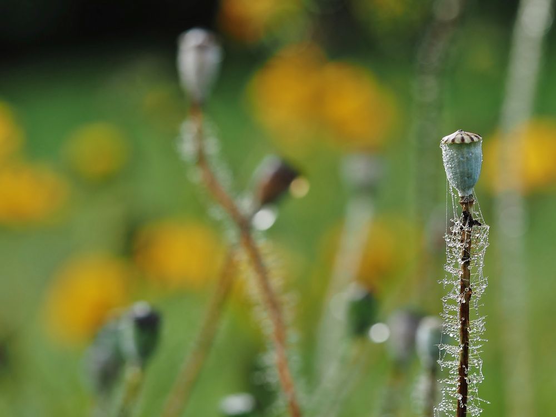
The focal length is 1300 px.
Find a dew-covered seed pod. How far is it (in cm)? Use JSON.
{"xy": [198, 62], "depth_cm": 30.6}
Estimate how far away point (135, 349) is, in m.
0.286
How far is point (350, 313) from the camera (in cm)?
29.4
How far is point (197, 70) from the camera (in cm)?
30.6
